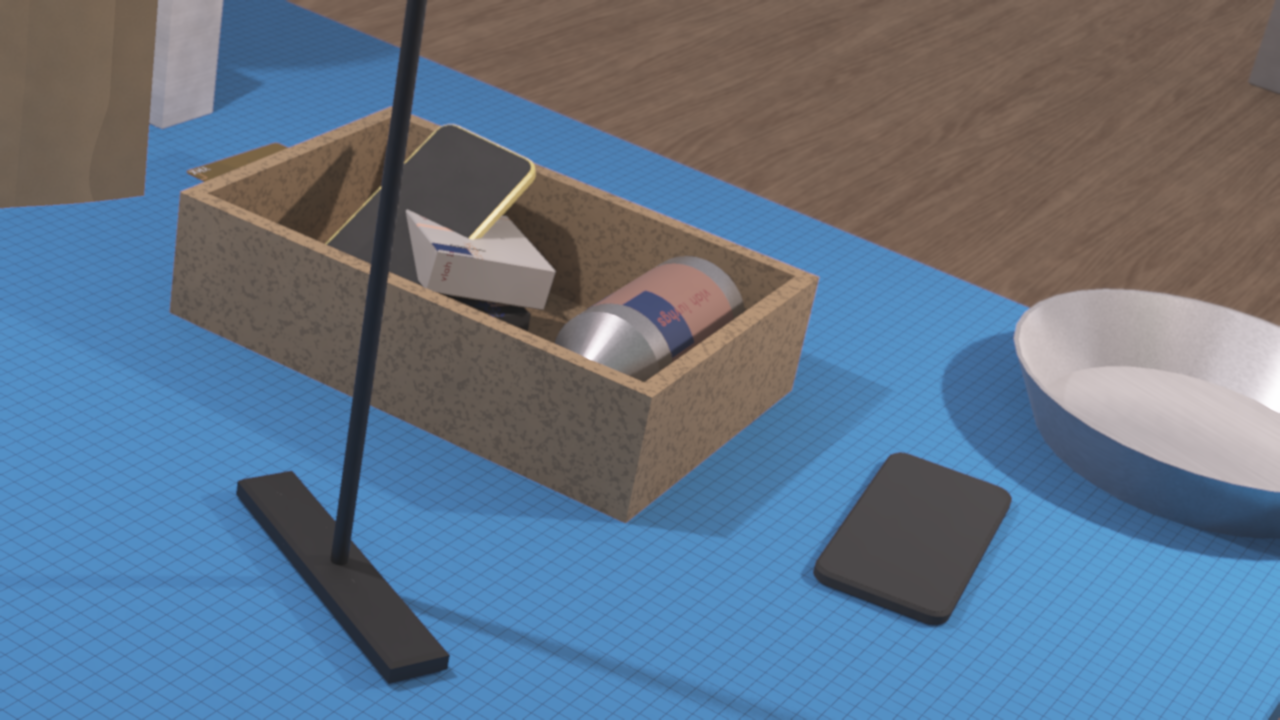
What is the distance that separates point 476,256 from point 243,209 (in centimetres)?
12.9

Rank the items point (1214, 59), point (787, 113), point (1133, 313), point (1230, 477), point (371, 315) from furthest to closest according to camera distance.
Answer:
point (1214, 59) → point (787, 113) → point (1133, 313) → point (1230, 477) → point (371, 315)

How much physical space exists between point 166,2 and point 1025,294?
6.125ft

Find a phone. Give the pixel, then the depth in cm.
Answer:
(914, 538), 112.2 cm

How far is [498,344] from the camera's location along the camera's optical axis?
1101mm

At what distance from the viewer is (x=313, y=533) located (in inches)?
40.10

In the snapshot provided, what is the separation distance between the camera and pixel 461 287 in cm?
118.9

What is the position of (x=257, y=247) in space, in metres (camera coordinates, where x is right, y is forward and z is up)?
(-0.206, 1.159, 0.061)

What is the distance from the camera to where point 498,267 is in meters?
1.193

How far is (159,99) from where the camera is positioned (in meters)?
1.418

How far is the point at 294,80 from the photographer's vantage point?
5.062 ft

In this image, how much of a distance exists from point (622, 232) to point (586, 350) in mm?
151

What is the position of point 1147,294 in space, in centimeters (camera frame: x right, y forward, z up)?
(32.3, 136.8, 4.2)

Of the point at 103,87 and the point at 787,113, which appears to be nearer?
the point at 103,87

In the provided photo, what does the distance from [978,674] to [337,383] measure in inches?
14.86

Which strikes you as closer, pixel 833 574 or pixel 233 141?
pixel 833 574

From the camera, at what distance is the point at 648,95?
3.466 m

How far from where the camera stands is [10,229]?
4.138 ft
